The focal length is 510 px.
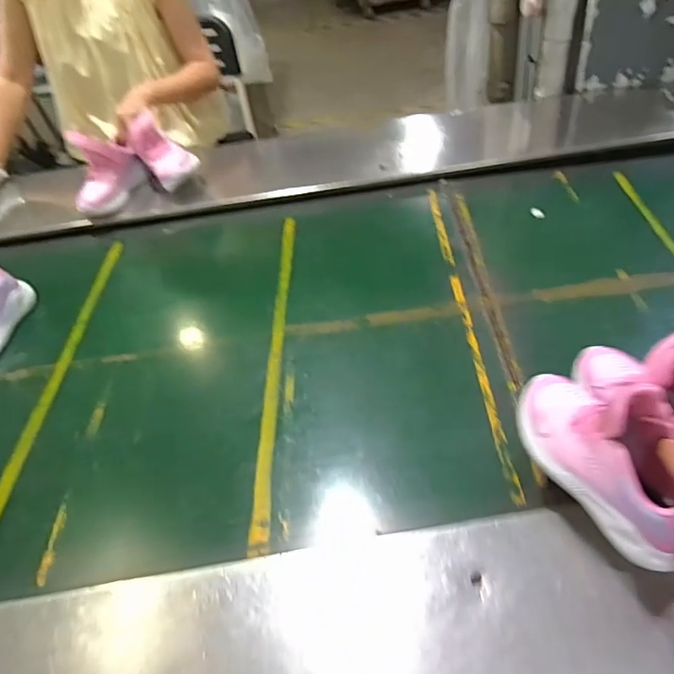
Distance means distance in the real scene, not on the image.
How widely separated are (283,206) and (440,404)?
0.634 metres

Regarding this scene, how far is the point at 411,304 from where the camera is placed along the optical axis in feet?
2.700

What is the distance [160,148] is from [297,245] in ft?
1.163

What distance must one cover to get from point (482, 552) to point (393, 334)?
1.185 ft

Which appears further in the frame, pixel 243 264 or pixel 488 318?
pixel 243 264

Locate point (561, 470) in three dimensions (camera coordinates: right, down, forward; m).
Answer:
(0.227, 0.135, 0.478)

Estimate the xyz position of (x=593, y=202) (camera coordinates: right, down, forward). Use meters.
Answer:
(0.501, -0.261, 0.940)

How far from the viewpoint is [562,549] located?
49.8 centimetres

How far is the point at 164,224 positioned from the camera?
108.1 centimetres

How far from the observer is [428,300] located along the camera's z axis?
82.1 centimetres

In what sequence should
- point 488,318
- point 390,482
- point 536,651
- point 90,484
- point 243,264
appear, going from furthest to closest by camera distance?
1. point 243,264
2. point 488,318
3. point 90,484
4. point 390,482
5. point 536,651

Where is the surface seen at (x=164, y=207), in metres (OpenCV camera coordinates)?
(-0.334, -0.253, 1.078)

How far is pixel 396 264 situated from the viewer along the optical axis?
2.958 feet

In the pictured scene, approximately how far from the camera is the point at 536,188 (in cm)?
100.6

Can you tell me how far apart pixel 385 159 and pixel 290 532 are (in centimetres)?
192.2

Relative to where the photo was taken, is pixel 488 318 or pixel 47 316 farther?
pixel 47 316

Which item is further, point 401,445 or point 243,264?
point 243,264

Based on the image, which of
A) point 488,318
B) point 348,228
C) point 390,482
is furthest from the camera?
point 348,228

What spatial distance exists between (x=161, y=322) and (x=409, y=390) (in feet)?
1.943

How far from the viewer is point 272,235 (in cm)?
113.3

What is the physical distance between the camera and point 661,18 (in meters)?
1.020

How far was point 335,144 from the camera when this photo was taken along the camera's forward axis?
7.251 ft

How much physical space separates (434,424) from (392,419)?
5.7cm
